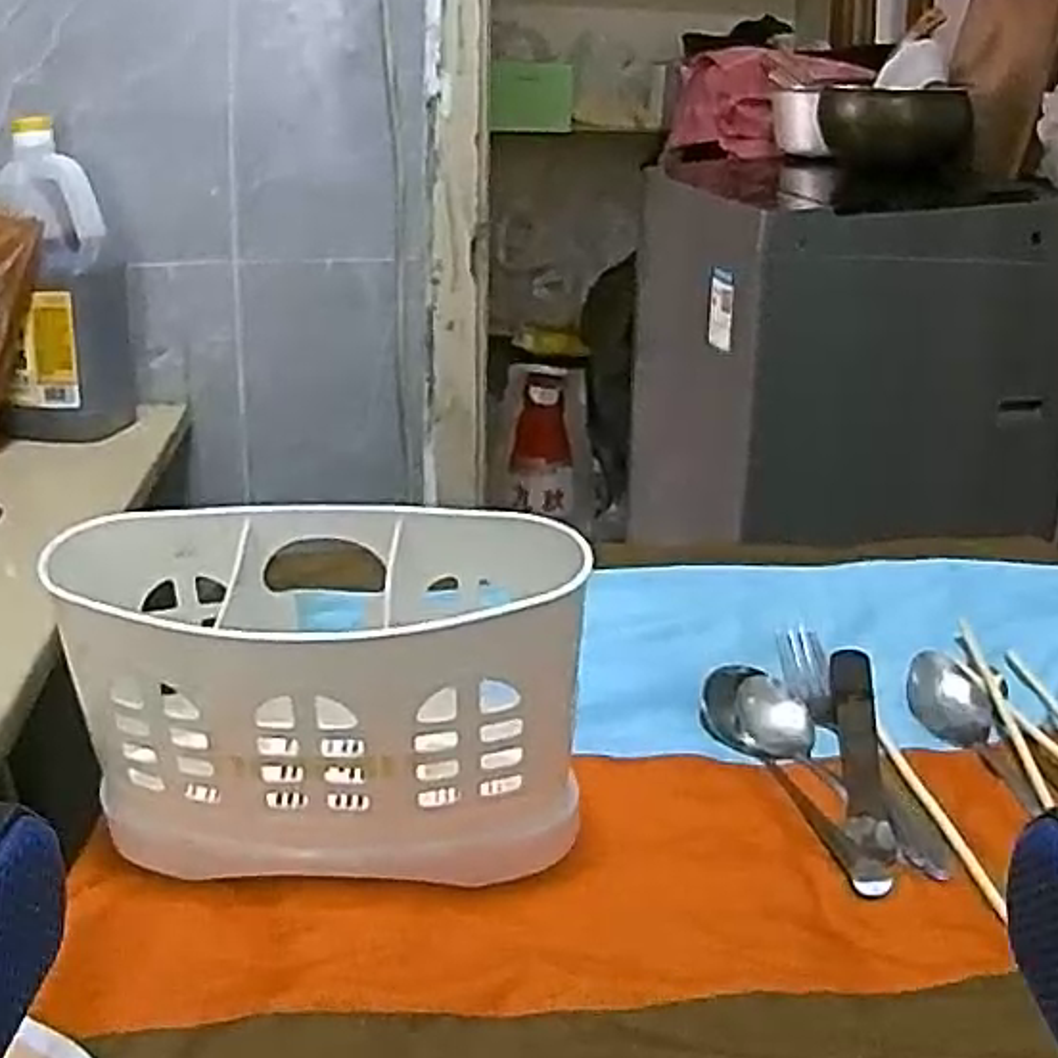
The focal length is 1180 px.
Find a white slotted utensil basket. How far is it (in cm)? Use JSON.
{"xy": [351, 694], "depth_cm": 37.9}
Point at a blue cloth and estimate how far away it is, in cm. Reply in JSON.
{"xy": [650, 625], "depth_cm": 59.6}
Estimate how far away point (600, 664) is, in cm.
56.7
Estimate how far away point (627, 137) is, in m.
2.143
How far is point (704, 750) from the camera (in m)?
0.520
